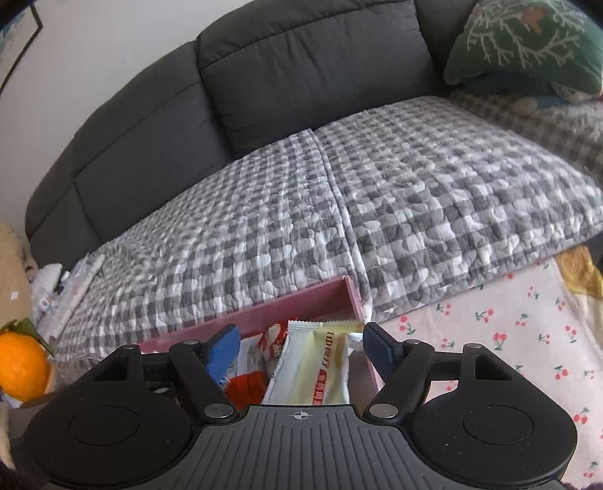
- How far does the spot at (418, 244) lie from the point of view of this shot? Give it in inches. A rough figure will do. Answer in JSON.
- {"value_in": 10}
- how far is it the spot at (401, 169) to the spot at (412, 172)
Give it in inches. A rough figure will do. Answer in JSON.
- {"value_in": 1}
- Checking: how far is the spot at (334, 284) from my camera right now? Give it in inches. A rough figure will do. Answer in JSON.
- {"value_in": 8}
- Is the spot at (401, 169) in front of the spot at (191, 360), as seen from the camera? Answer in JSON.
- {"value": false}
